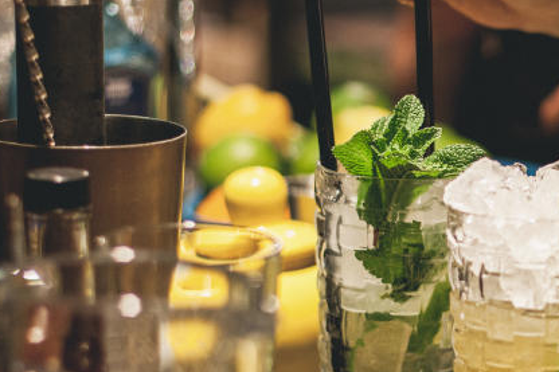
Prompt: How far does the mint sprig located at (397, 191) lie from the point of view of this shot? Answer in a sentence.
Response: From the lens, the mint sprig located at (397, 191) is about 92.3 centimetres away.

Prompt: Which is closer: the cocktail glass located at (532, 361), the point at (178, 355)? Answer in a sentence.
Response: In the comparison between the cocktail glass located at (532, 361) and the point at (178, 355), the closer to the camera is the point at (178, 355).

Prompt: How much distance lies between the cocktail glass located at (532, 361) and the mint sprig located at (397, 191), point to point? Answer in a sentence.
Response: The direct distance between the cocktail glass located at (532, 361) and the mint sprig located at (397, 191) works out to 10.9 centimetres.

Prompt: Less than 50 centimetres from the camera: is that where the point at (406, 353) is?
Response: No

Prompt: Not the pixel distance, the real one: how far is the point at (46, 12) from the point at (341, 275)? Answer in a sentence.
Response: The point at (341, 275) lies at a distance from the point at (46, 12) of about 18.2 centimetres.

Prompt: What's the camera depth reading for the point at (46, 12)? Answer in a sentence.
Response: The point at (46, 12) sits 88.4 centimetres from the camera.

